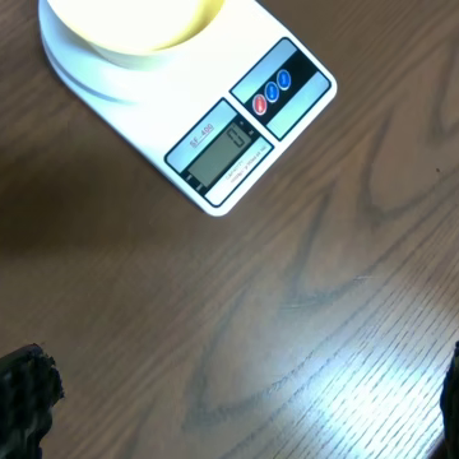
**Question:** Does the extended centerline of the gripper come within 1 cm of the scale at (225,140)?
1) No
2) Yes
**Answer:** 1) No

